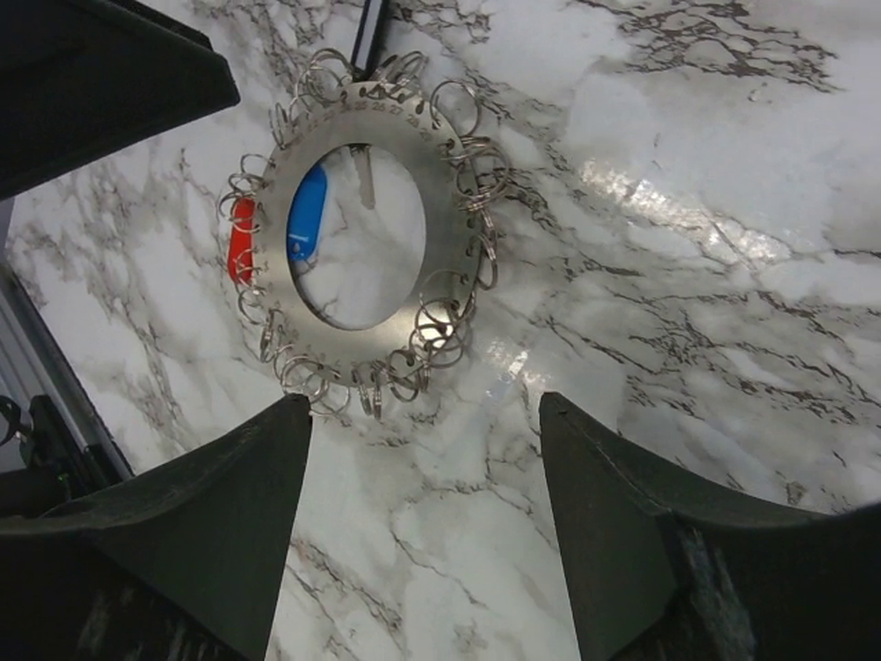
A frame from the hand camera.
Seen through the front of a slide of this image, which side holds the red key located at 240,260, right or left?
left
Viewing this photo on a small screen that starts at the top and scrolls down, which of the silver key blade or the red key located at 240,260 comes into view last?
the red key
